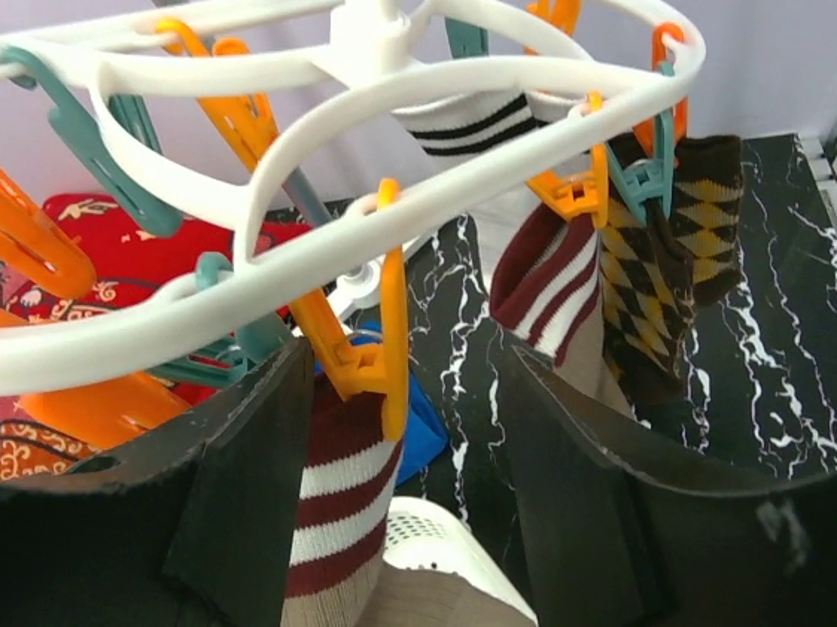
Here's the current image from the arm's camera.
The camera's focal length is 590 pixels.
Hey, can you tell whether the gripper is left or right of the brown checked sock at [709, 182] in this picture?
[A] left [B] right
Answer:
[A]
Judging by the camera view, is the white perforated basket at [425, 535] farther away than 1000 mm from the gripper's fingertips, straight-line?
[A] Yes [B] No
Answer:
[B]
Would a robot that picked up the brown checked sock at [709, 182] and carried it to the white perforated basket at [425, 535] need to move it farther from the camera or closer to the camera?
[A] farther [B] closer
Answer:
[A]
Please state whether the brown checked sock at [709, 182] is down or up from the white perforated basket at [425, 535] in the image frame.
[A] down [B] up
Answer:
[B]
